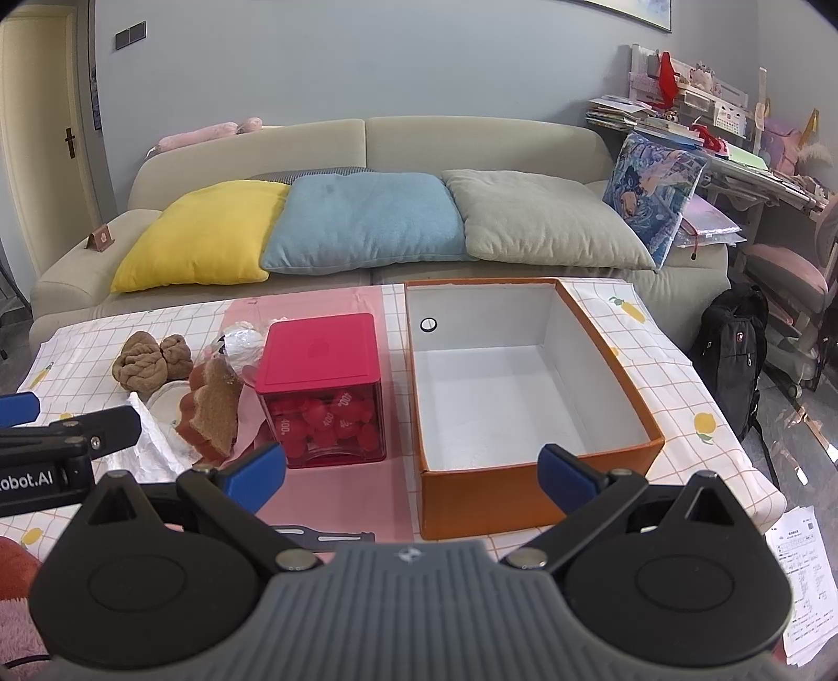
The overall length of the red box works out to 161mm.
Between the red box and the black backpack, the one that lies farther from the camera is the black backpack.
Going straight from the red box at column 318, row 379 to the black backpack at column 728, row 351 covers 956mm.
